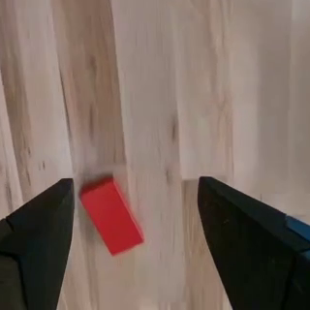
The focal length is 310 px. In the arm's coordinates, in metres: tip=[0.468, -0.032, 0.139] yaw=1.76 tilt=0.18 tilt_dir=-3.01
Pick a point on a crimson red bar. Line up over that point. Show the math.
Crimson red bar: pixel (112, 215)
Going straight down, the gripper lands at: (122, 128)
Error right in the picture ~ -0.008 m
Error up in the picture ~ -0.068 m
Picture right, in the arm's axes = (cos(yaw), sin(yaw)) = (cos(1.76), sin(1.76)) = (-0.188, 0.982)
Picture up, in the arm's axes = (-sin(yaw), cos(yaw)) = (-0.982, -0.188)
Move = error right * picture right + error up * picture up = -0.008 * (-0.188, 0.982) + (-0.068) * (-0.982, -0.188) = (0.068, 0.005) m
Goal = tip + move = (0.468, -0.032) + (0.068, 0.005) = (0.536, -0.027) m
Distance to move = sqrt(0.068**2 + 0.005**2) = 0.068 m
Lined up before moving (within 0.02 m)? 0.068 >= 0.02, so no
